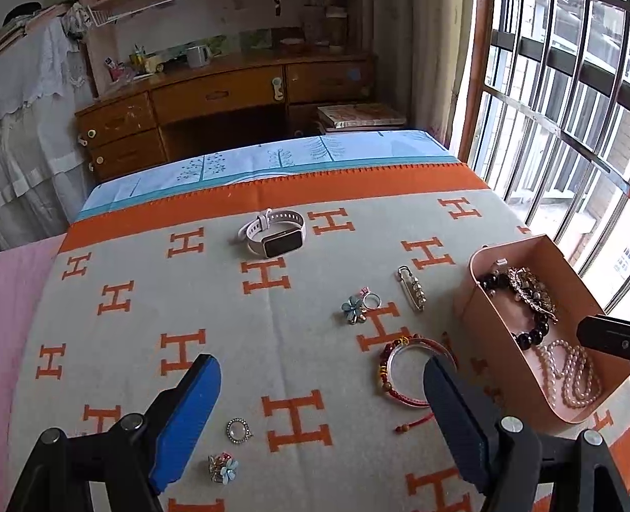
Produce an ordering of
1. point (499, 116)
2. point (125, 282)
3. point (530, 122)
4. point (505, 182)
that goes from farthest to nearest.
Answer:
point (505, 182), point (499, 116), point (530, 122), point (125, 282)

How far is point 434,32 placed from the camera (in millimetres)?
594

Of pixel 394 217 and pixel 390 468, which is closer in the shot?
pixel 390 468

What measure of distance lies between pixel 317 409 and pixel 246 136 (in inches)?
49.98

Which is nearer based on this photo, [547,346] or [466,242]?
[547,346]

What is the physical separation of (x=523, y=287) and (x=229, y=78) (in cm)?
108.3

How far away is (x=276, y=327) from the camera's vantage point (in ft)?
0.87

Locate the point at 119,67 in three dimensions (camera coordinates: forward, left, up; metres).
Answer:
(1.076, 0.928, 0.921)

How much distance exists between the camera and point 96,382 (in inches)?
8.72

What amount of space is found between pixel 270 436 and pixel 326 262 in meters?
0.18

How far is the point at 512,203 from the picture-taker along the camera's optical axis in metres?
0.82

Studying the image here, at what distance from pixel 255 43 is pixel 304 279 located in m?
1.51

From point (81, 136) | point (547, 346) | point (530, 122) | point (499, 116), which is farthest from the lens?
point (81, 136)

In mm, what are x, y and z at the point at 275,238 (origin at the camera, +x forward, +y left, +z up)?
(313, 40, 17)

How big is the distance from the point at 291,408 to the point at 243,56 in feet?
4.45

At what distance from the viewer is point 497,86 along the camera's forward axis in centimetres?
75.0

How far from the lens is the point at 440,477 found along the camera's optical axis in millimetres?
165

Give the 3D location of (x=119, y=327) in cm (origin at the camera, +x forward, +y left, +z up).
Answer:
(26.6, 19.9, -6.9)

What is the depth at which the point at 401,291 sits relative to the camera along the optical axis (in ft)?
0.94

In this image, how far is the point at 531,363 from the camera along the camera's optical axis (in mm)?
217

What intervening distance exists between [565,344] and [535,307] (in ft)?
0.17

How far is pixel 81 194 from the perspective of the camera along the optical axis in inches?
42.28

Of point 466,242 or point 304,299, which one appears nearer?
point 304,299
